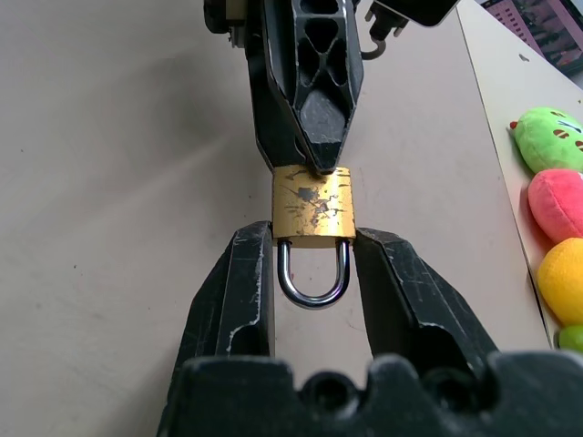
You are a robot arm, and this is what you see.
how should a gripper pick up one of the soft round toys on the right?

close the jaws gently around its middle, since it's soft and will squash a bit.

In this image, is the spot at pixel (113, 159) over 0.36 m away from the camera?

no

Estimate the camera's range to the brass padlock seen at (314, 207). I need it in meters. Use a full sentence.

As far as I can tell, the brass padlock seen at (314, 207) is 0.103 m from the camera.

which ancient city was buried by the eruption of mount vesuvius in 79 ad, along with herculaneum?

pompeii

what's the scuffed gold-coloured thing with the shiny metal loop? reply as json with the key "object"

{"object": "padlock"}

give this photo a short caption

robot grippers holding a worn padlock

